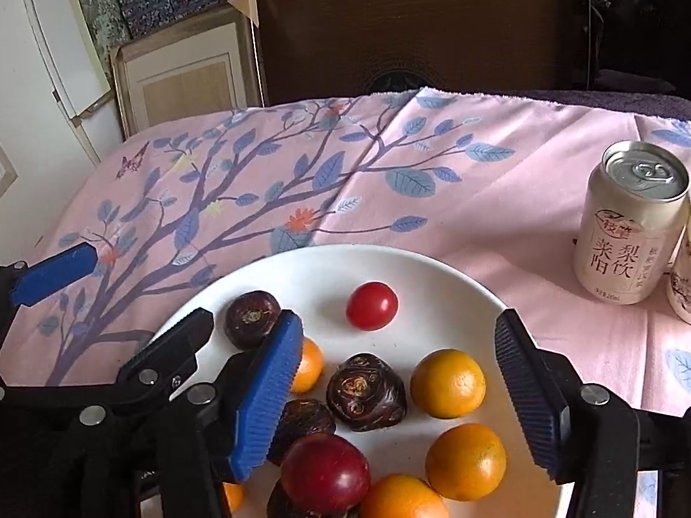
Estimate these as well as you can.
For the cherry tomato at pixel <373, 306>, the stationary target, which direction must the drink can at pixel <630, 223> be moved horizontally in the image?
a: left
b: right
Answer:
a
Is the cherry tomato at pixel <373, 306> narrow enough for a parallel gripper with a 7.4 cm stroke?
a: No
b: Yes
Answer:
b
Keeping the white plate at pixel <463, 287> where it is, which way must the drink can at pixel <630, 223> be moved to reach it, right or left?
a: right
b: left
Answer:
b
